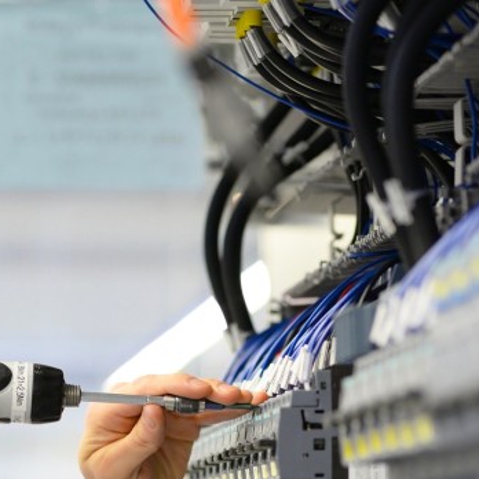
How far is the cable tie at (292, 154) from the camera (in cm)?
150.9
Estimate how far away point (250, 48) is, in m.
1.292
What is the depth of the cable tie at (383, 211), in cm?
107.4
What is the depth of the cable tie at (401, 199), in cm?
105.6
